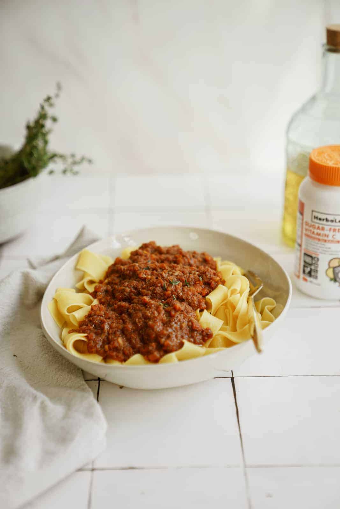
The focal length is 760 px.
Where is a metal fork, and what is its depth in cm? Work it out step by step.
Location: (254, 312)
Edges: (252, 271), (258, 352)
Span in the image = sqrt((258 - 252)^2 + (352 - 271)^2) = 81 px
Real span ≈ 7.1 cm
Distance = focal length * real span / span in the image = 760 * 7.1 / 81 = 66.6 cm
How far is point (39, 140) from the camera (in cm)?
83.2
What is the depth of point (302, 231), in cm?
70.9
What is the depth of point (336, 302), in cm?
73.3
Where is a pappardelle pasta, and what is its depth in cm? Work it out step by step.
Location: (156, 307)
Edges: (50, 311), (281, 305)
Span in the image = sqrt((281 - 50)^2 + (311 - 305)^2) = 231 px
Real span ≈ 19.8 cm
Distance = focal length * real span / span in the image = 760 * 19.8 / 231 = 65.1 cm
